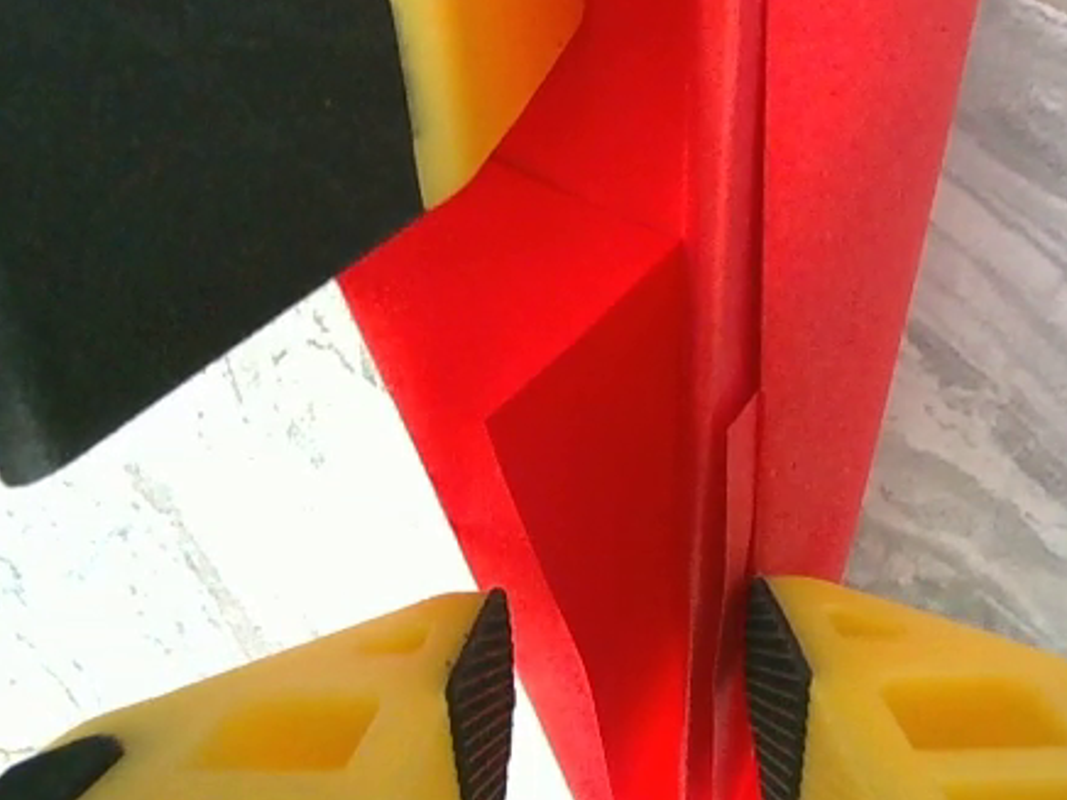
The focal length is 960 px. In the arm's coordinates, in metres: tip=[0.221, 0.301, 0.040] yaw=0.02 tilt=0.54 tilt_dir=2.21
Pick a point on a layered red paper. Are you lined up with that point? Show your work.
Layered red paper: at (632, 341)
Where the gripper would land: (672, 578)
Error right in the picture ≈ -0.003 m
Error up in the picture ≈ 0.027 m
Picture right, in the arm's axes = (cos(yaw), sin(yaw)) = (cos(0.02), sin(0.02)) = (1.000, 0.020)
Picture up, in the arm's axes = (-sin(yaw), cos(yaw)) = (-0.020, 1.000)
Move = error right × picture right + error up × picture up = -0.003 × (1.000, 0.020) + 0.027 × (-0.020, 1.000) = (-0.004, 0.027) m
Target = tip + move = (0.221, 0.301) + (-0.004, 0.027) = (0.217, 0.328) m
Distance to move = √((-0.004)² + 0.027²) = 0.027 m
Lined up (within 0.02 m)? 0.027 ≥ 0.02, so no
